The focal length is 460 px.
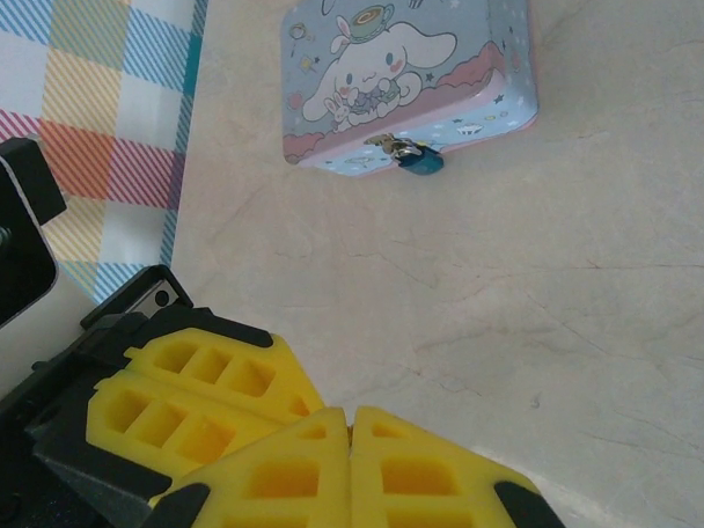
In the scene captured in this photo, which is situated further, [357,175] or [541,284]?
[357,175]

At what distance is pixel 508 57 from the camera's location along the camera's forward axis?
26.4 centimetres

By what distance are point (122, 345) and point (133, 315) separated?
0.043 feet

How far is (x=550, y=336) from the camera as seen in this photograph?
28.7cm

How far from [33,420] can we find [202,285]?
0.472 meters

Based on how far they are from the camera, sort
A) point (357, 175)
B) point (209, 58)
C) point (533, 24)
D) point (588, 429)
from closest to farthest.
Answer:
point (588, 429) < point (533, 24) < point (357, 175) < point (209, 58)

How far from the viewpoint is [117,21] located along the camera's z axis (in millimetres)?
590

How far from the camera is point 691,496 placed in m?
0.236

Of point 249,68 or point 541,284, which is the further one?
point 249,68

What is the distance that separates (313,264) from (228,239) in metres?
0.151

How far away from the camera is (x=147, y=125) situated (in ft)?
2.102

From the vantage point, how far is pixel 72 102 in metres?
0.568

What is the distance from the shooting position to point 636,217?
259 mm

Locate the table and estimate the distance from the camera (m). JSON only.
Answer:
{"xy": [579, 330], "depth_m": 0.276}

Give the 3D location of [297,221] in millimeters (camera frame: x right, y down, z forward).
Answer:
(-55, -43, 456)

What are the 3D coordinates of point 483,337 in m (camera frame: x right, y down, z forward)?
(0.091, 0.051, 0.317)

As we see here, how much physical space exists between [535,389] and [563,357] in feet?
0.092

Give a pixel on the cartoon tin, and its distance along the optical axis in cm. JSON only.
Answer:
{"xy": [405, 64], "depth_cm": 28.1}

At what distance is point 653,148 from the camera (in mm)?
255
